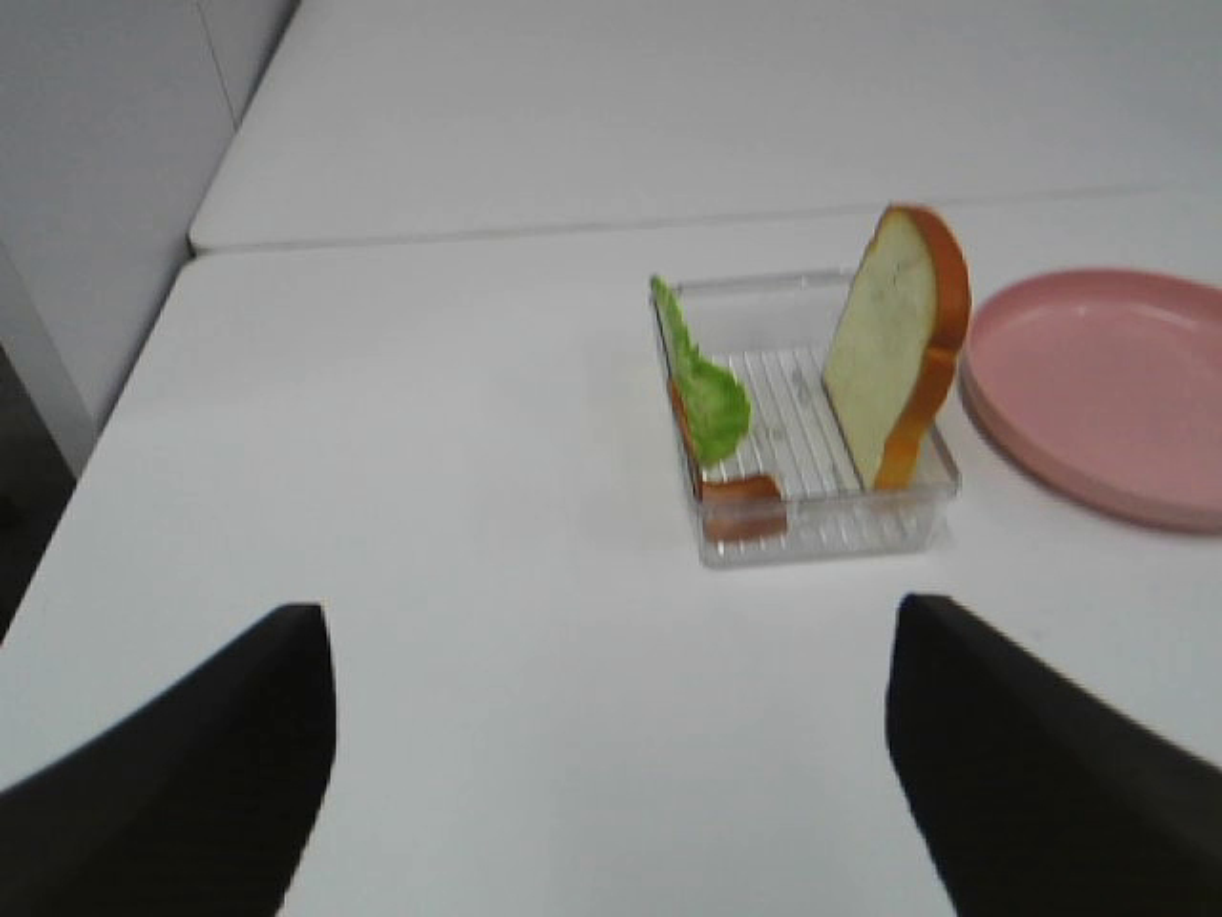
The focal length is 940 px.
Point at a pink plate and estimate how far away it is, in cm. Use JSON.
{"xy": [1093, 367], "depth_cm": 59.3}
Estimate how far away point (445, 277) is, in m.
0.698
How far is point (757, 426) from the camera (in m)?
0.569
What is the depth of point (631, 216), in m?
0.754
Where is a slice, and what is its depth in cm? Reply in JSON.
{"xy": [888, 371], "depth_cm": 49.4}
